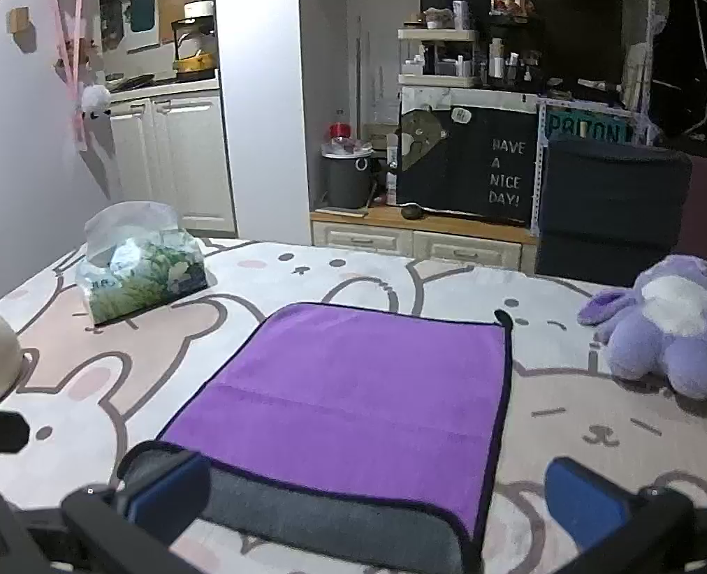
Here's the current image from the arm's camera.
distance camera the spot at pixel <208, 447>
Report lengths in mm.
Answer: Close to 424 mm.
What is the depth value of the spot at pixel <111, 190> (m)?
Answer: 1.328 m.
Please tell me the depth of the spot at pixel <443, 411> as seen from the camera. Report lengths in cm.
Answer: It's about 45.9 cm away.
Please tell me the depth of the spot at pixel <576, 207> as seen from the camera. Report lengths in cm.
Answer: About 118.4 cm.
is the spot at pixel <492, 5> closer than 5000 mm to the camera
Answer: yes
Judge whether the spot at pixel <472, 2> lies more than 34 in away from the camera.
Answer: yes
